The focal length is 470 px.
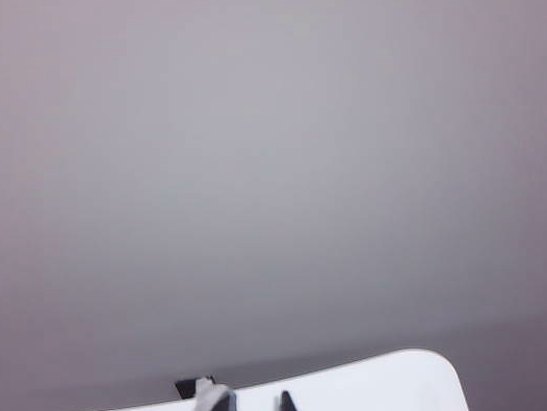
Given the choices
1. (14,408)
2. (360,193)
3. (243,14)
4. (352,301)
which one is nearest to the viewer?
(243,14)

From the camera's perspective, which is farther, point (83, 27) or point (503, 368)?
point (503, 368)

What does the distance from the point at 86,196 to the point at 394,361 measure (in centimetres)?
58.4

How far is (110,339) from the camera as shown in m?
0.988

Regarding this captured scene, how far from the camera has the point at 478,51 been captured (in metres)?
0.648

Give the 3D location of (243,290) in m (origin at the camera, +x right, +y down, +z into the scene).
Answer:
(-0.055, 0.160, 0.885)

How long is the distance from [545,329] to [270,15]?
2.357 ft

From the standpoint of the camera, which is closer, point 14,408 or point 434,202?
point 434,202

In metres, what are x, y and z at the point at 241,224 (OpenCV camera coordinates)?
(-0.055, 0.032, 0.821)

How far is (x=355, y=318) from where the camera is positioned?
88.1 centimetres

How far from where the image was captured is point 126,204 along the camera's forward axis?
834 mm

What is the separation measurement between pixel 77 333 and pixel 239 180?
1.653 ft

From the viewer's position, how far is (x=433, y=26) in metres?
0.644

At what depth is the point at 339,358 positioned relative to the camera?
0.930 m

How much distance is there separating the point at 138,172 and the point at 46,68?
203 mm

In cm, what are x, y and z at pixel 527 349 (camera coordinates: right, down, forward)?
(47.6, 26.9, 86.3)

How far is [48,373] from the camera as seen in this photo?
41.81 inches

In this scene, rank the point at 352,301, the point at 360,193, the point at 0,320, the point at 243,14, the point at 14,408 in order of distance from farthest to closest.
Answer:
the point at 14,408, the point at 0,320, the point at 352,301, the point at 360,193, the point at 243,14

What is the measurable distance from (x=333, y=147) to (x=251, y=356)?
1.558ft

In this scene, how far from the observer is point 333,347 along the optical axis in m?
0.919

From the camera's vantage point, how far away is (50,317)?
38.62 inches

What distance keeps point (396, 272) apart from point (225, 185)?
33.5cm

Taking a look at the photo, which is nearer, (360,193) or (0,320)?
(360,193)
